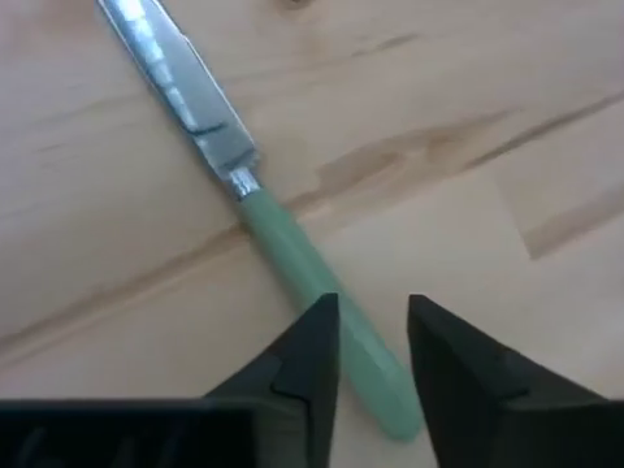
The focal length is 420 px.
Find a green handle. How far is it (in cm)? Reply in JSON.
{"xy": [380, 377], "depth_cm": 14.4}
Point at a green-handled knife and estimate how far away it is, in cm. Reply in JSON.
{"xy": [164, 52], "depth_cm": 14.2}
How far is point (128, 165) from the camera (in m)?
0.138
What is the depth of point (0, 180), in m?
0.130
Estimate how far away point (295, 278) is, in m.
0.142
